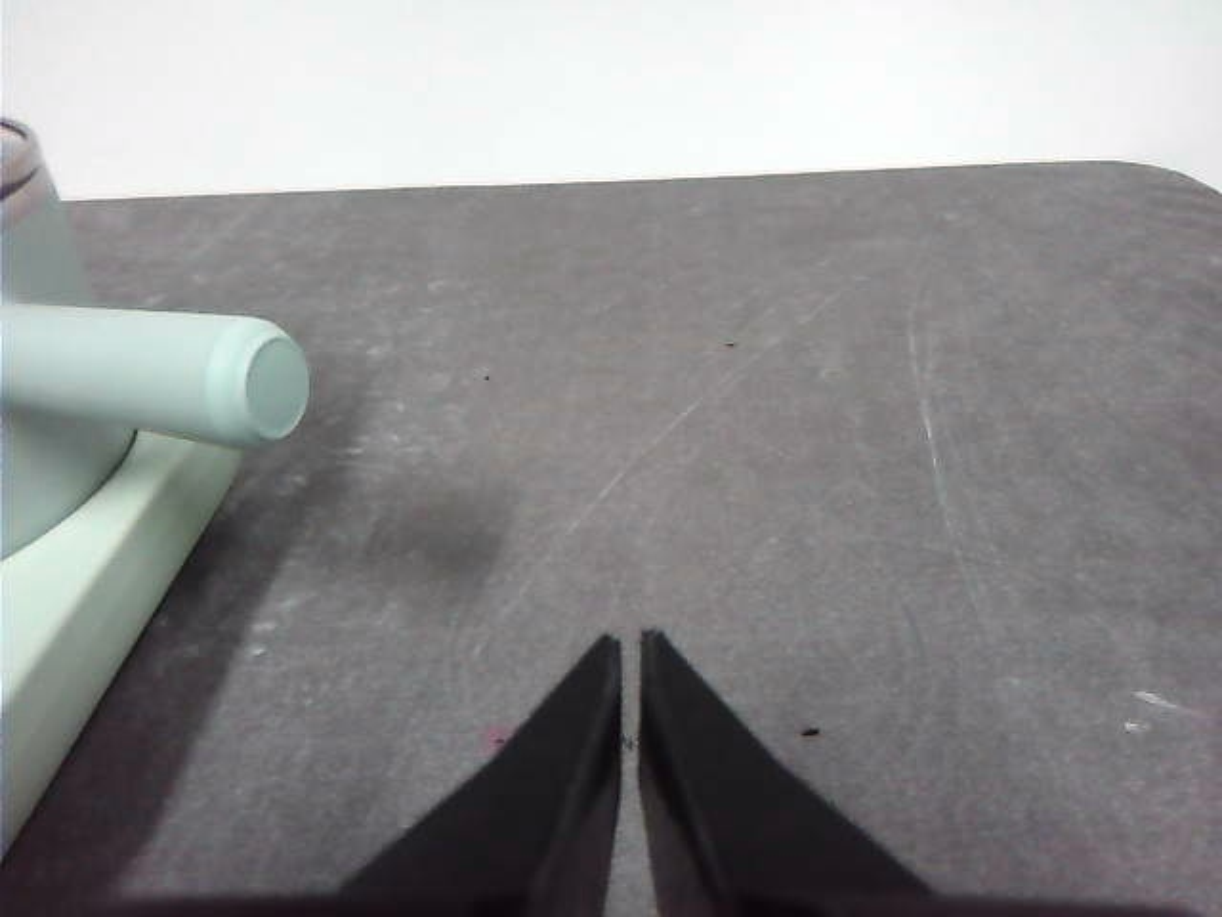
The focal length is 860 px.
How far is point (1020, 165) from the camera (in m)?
0.697
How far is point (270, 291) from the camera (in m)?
0.524
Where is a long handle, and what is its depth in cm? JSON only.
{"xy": [222, 381], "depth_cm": 19.5}
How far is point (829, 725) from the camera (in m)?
0.253
